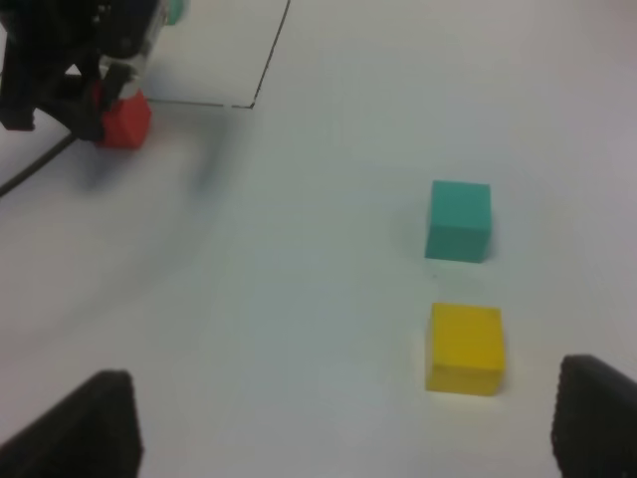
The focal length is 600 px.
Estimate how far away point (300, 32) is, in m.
0.60
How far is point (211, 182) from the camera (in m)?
0.48
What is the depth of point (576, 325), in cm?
39.3
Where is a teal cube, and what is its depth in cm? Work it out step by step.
Pixel: (459, 220)
Edges: (456, 260), (464, 183)
Size in the image = sqrt((464 - 456)**2 + (260 - 183)**2) = 77 px
Actual size ~ 5.4 cm
Depth = focal length * actual size / size in the image = 600 * 5.4 / 77 = 42.1 cm
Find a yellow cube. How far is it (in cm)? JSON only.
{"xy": [465, 349], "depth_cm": 34.6}
